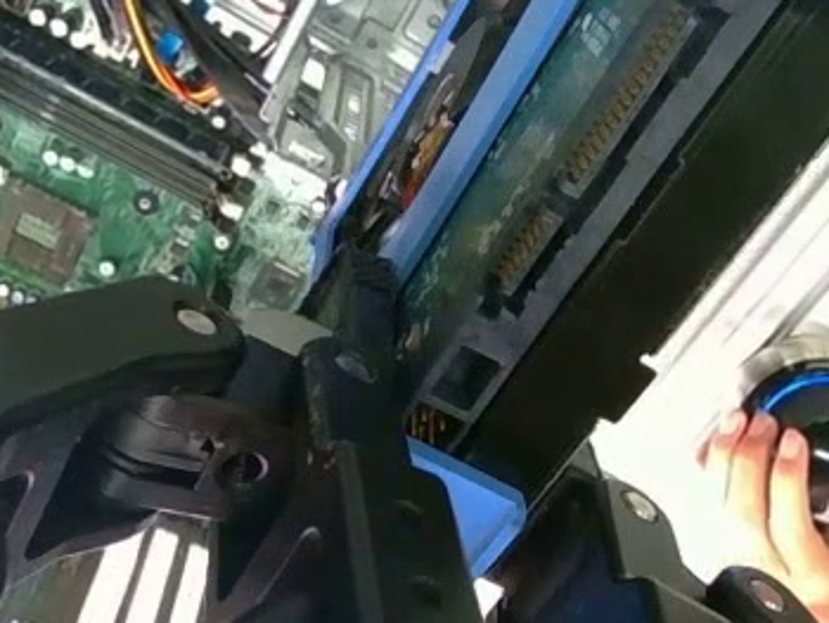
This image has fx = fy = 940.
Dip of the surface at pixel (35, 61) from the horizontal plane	5 deg
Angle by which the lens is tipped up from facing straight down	27 deg
